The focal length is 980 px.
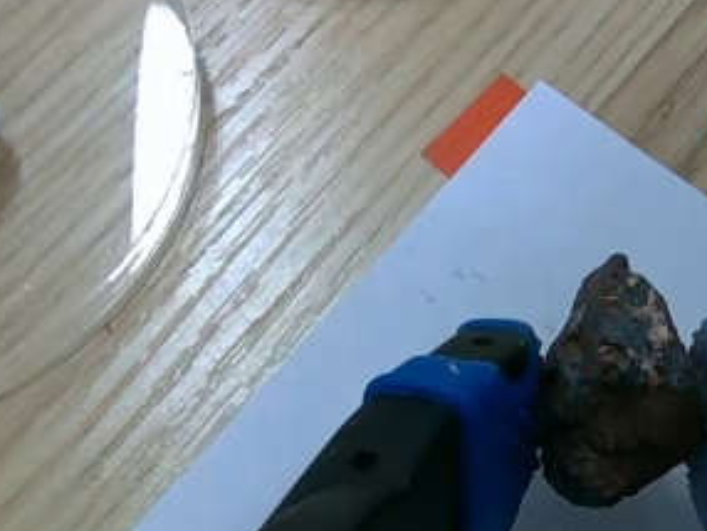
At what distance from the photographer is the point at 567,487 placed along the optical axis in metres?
0.12

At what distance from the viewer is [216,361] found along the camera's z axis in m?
0.13

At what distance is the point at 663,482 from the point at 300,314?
0.174 ft

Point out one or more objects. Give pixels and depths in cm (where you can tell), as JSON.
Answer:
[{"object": "clear petri dish", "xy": [102, 282]}, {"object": "dark brown mineral", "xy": [616, 411], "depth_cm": 11.0}]

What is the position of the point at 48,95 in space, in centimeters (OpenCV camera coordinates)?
(-4.2, -2.4, 15.0)

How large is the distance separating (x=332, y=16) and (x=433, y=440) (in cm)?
8.1

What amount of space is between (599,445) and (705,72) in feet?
0.22

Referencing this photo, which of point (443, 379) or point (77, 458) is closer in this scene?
point (443, 379)

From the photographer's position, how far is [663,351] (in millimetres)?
110

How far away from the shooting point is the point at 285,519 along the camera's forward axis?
0.09m

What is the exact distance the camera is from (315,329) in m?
0.13

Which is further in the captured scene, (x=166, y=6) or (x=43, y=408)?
(x=166, y=6)

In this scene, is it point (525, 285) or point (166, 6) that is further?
point (166, 6)

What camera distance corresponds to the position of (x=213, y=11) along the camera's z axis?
0.510 feet

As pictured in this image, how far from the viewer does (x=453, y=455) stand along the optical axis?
10.2 cm

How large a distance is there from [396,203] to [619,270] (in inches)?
1.39

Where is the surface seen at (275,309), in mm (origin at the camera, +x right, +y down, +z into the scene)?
(-10, 6, 134)

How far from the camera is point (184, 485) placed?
0.12 metres
